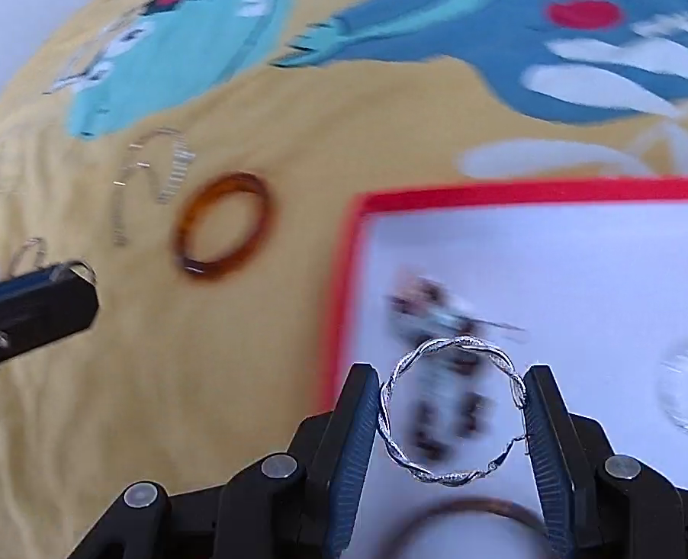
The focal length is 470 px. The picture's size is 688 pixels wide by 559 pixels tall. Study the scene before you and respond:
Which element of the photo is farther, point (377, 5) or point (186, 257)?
point (377, 5)

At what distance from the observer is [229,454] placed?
0.699 ft

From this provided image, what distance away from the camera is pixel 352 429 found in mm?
95

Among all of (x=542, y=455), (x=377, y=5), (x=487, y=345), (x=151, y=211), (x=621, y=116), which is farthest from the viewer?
(x=377, y=5)

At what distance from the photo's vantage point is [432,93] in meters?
0.283

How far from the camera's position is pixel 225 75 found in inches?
15.65

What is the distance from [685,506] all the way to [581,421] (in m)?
0.032

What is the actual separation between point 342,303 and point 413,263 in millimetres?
55

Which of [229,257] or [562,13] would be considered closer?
[229,257]

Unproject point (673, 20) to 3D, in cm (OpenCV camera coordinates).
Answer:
(23.5, -19.7, 24.7)

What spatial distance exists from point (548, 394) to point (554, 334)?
0.104 m

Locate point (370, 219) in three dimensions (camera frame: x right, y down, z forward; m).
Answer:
(0.012, -0.028, 0.217)

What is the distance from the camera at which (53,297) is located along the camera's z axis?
0.129 metres

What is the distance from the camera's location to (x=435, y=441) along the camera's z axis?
0.607 ft

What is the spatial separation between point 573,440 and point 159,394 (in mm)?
226

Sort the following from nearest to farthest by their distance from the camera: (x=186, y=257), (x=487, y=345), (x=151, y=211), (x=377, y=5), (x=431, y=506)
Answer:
(x=431, y=506)
(x=487, y=345)
(x=186, y=257)
(x=151, y=211)
(x=377, y=5)

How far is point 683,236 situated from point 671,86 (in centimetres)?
11.6

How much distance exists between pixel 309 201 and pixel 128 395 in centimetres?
15.9

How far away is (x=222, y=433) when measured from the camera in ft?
0.723

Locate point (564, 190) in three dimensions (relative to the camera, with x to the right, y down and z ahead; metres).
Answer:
(0.094, -0.039, 0.186)

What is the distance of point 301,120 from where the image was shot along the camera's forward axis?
31.7cm

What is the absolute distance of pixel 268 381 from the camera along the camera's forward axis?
0.226 metres

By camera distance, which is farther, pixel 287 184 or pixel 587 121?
pixel 287 184
